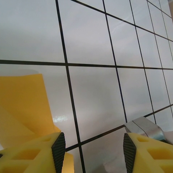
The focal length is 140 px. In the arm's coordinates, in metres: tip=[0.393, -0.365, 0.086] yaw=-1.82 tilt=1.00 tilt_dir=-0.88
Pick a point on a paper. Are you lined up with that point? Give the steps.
Paper: pixel (13, 105)
Where the gripper would land if lowered straight down: (45, 135)
Gap right in the image ≈ -0.034 m
Gap up in the image ≈ 0.028 m
Image right, in the arm's axes = (cos(yaw), sin(yaw)) = (cos(-1.82), sin(-1.82)) = (-0.247, -0.969)
Image up, in the arm's axes = (-sin(yaw), cos(yaw)) = (0.969, -0.247)
Move = gap right × image right + gap up × image up = -0.034 × (-0.247, -0.969) + 0.028 × (0.969, -0.247) = (0.036, 0.026) m
Goal = tip + move = (0.393, -0.365) + (0.036, 0.026) = (0.429, -0.339) m
Distance to move = √(0.036² + 0.026²) = 0.044 m
Lined up (within 0.02 m)? 0.044 ≥ 0.02, so no
